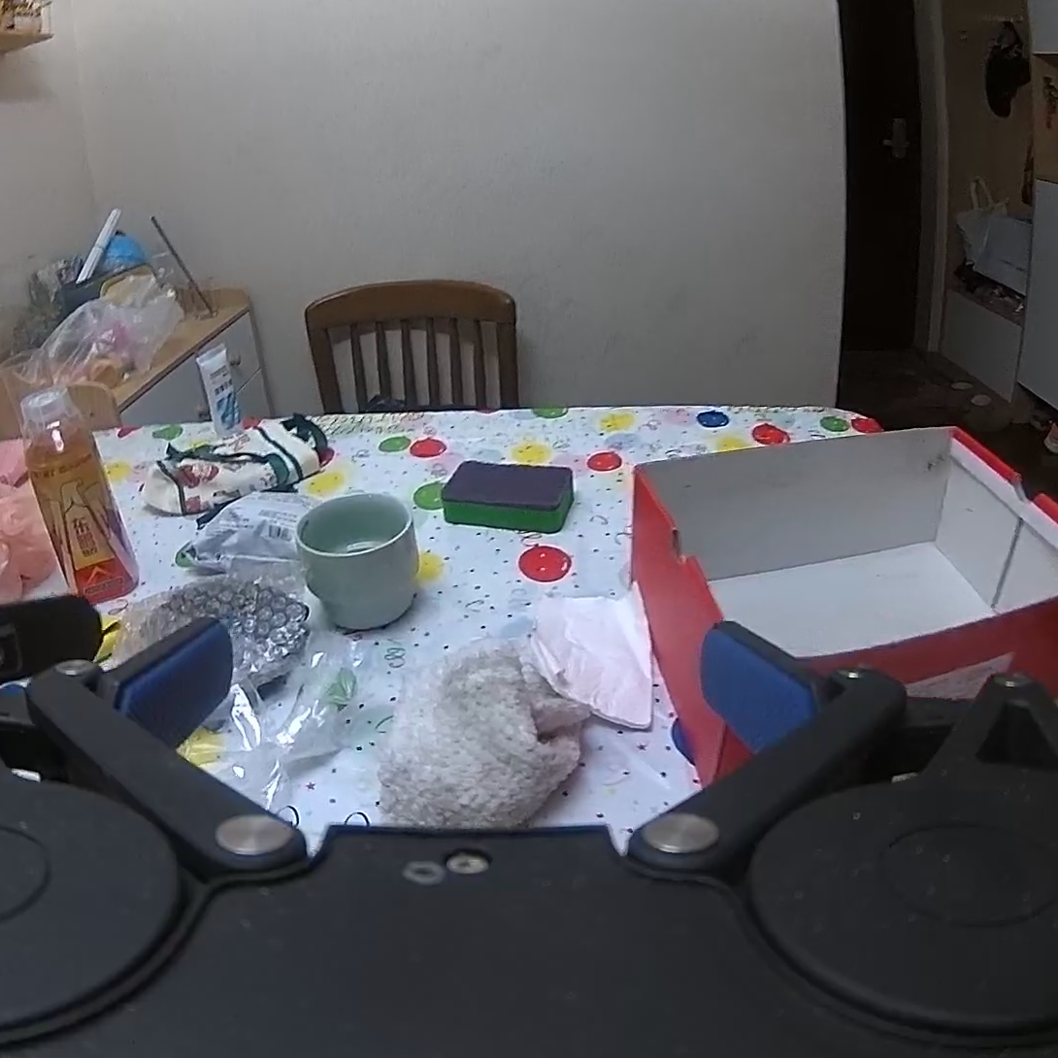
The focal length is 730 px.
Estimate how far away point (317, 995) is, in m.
0.042
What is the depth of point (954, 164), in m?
2.341
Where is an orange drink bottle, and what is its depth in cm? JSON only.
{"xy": [74, 506], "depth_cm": 51.1}
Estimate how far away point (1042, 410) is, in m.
2.036
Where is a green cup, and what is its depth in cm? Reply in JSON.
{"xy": [357, 559], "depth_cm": 46.1}
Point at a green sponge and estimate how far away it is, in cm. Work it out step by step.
Position in the image: (508, 493)
Opposite edges: (441, 492), (573, 501)
Span in the image = sqrt((573 - 441)^2 + (501 - 492)^2) = 132 px
Actual span ≈ 11.3 cm
Distance = focal length * actual span / span in the image = 730 * 11.3 / 132 = 62.5 cm
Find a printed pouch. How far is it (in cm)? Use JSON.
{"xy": [239, 467], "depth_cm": 69.6}
